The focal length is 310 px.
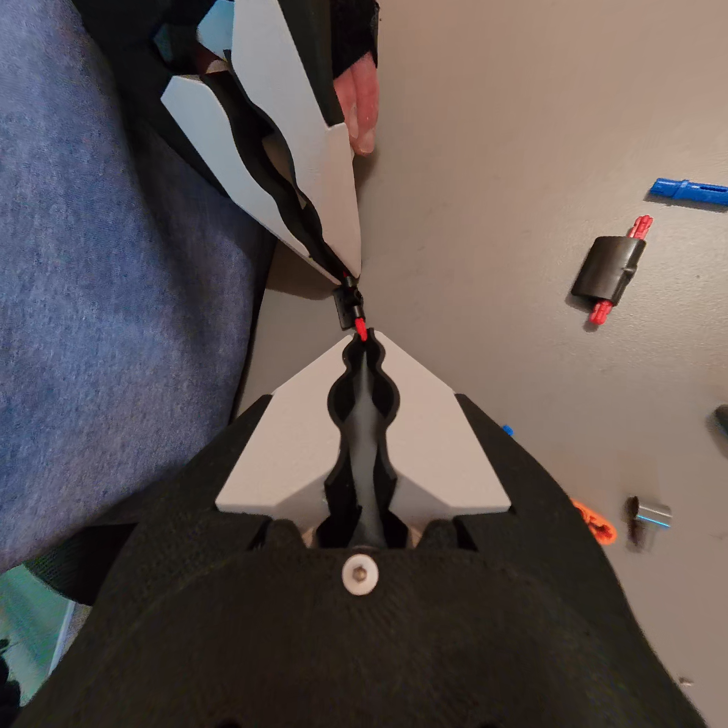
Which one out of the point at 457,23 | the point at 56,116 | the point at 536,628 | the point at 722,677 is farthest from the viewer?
the point at 457,23

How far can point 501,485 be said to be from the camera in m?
0.068

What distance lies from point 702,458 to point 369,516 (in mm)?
121

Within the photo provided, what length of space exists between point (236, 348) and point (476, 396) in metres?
0.128

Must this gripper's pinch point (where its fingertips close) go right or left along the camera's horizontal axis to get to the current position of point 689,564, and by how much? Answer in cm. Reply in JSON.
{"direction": "right", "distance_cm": 10.1}

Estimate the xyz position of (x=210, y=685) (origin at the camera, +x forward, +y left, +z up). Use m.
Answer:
(0.039, 0.019, -0.041)

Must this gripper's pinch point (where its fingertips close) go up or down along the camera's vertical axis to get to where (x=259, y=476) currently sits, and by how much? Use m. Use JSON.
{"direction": "down", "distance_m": 0.040}

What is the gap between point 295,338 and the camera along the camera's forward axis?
0.176 metres

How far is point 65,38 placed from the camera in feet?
0.375

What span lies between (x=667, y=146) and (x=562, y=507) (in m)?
0.142

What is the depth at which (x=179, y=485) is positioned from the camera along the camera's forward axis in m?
0.067

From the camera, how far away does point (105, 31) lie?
0.360ft

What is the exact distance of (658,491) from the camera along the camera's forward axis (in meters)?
0.101

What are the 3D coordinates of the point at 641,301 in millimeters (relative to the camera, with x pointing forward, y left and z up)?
(111, -101, 23)

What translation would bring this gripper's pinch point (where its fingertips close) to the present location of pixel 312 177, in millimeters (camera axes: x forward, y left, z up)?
(-27, 22, 62)

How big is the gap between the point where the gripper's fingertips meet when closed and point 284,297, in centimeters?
6.3

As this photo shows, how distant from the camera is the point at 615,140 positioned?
122mm

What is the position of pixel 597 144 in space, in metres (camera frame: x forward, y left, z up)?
(0.124, -0.095, 0.089)

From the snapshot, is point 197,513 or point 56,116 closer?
point 197,513

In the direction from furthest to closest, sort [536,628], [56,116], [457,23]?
[457,23]
[56,116]
[536,628]

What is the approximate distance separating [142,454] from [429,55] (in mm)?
259

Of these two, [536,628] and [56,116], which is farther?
[56,116]

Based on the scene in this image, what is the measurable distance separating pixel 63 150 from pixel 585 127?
207 millimetres

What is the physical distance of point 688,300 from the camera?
4.14 inches

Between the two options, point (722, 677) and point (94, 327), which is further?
point (94, 327)

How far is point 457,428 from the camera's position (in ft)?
0.270

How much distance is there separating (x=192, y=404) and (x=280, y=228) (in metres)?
0.100
